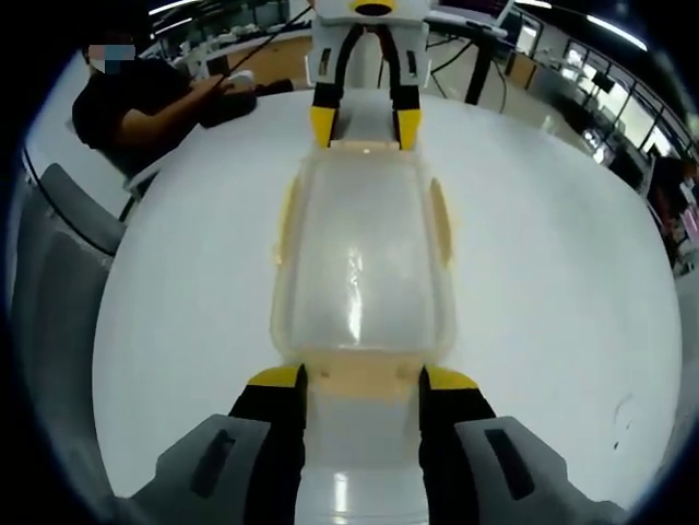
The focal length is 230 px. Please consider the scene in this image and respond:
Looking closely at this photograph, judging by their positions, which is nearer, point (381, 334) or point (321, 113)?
point (381, 334)

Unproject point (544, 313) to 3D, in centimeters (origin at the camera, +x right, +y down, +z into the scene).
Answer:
(14.4, 3.7, 13.4)

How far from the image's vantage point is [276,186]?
183 millimetres

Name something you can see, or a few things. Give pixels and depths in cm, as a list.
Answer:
- container [360,263]: 14.6 cm

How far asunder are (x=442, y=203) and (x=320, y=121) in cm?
12.3

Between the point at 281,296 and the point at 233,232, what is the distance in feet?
0.23

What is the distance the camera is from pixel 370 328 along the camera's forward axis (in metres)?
0.13

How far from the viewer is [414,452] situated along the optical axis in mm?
100

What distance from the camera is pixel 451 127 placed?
233 mm

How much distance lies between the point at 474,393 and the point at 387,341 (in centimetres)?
5.9

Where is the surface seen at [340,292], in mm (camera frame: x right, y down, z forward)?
(-11, 16, 141)

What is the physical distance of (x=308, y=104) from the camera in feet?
0.84

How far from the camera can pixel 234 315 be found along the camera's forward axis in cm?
13.5

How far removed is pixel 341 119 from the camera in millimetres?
231

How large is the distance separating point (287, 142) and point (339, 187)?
0.10 meters

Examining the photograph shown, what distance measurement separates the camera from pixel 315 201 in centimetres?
17.2

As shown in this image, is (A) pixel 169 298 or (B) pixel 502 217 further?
(B) pixel 502 217

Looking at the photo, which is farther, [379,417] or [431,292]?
[431,292]
